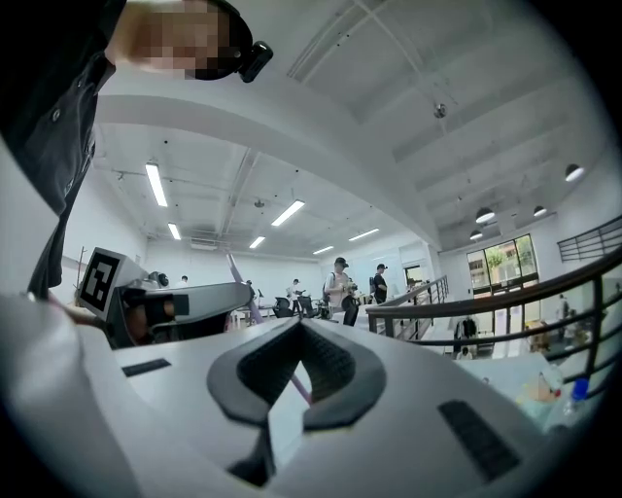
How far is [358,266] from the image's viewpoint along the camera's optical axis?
17.827 feet

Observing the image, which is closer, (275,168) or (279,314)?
(279,314)

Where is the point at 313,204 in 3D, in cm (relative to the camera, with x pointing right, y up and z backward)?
(20.9, 133.4, -440.3)

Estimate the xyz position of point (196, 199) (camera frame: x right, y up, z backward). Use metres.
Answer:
(-2.851, 1.258, -3.210)

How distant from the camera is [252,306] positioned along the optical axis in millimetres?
167

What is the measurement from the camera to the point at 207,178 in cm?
259.9

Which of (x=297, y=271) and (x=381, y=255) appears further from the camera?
(x=297, y=271)

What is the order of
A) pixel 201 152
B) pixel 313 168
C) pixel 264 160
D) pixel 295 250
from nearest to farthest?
pixel 313 168 < pixel 201 152 < pixel 264 160 < pixel 295 250

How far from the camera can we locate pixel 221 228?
4.608 meters

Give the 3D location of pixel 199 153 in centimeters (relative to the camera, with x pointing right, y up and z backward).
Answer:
(-187.9, 167.4, -198.4)

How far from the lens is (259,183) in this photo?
10.746ft

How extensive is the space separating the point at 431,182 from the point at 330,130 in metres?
3.892

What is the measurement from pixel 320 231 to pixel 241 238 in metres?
3.315

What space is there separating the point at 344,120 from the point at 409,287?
21.224 ft

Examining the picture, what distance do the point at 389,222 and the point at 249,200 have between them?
489.0 cm

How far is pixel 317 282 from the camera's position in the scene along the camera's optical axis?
261.81 inches

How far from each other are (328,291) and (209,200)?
366.4 centimetres

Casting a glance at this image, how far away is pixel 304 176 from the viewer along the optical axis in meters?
3.226

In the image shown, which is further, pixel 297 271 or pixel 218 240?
pixel 297 271

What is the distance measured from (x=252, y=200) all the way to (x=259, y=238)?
4.445ft

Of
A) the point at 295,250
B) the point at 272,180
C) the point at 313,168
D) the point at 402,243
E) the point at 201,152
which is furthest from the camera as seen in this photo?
the point at 295,250

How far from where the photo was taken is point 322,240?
6.518m

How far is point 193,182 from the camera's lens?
2.568 metres
